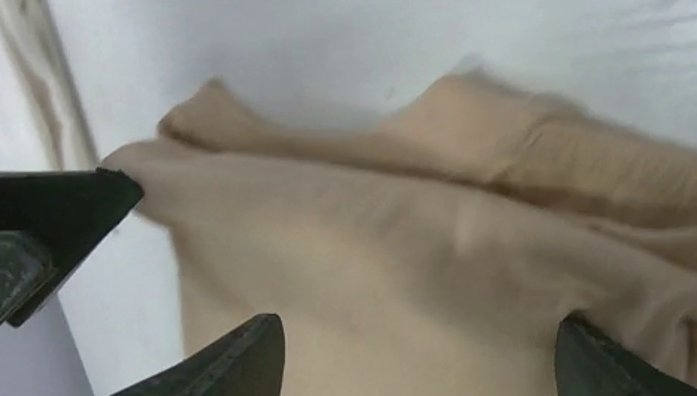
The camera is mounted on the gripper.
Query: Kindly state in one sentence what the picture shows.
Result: The picture shows a close view of rumpled tan cloth on a pale surface, with dark gripper parts at the edges of the frame.
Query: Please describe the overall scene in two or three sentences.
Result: A piece of tan fabric with loose folds along its upper part lies over a plain, pale surface. Dark parts, apparently belonging to the gripper, enter from the left and bottom edges of the view. A narrow, light beige strip is also visible in the upper left corner.
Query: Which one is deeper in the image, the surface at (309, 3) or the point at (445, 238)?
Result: the surface at (309, 3)
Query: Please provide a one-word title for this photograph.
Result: Fabric
